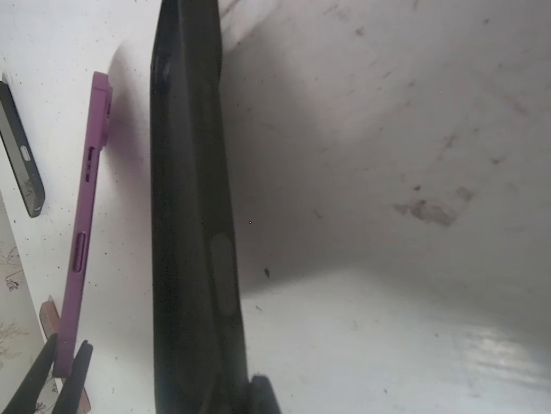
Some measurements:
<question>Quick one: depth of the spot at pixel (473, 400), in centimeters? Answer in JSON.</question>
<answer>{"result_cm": 11.0}</answer>
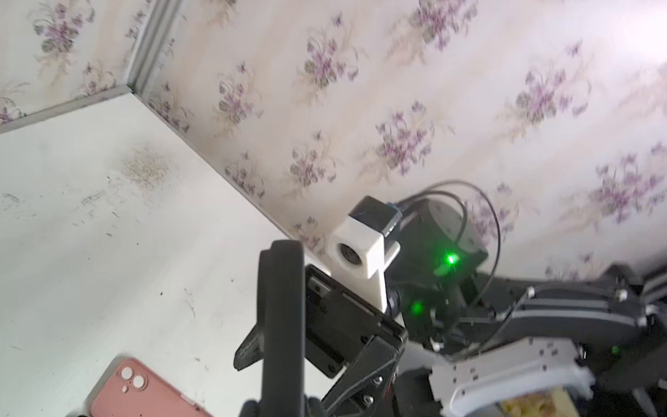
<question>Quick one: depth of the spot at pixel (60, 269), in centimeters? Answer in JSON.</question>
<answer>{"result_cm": 42.6}</answer>
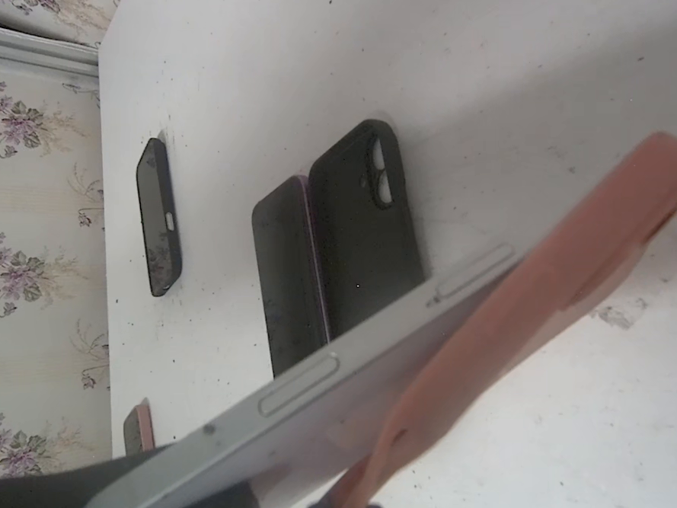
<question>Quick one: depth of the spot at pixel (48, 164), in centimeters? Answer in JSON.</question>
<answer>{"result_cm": 78.6}</answer>
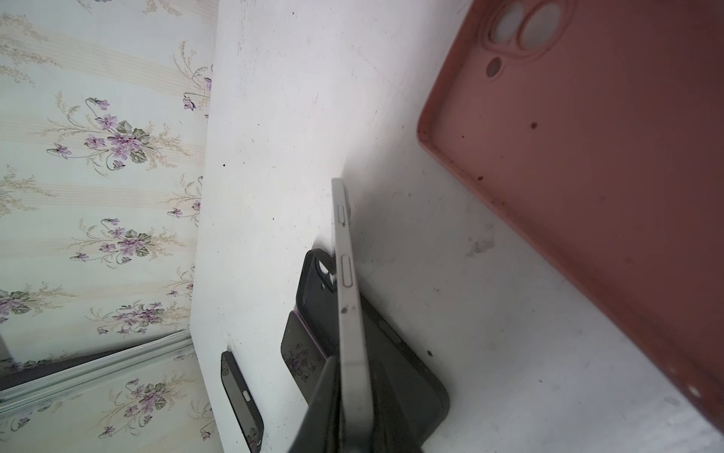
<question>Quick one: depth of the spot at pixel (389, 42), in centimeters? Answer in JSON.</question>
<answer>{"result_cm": 16.1}</answer>
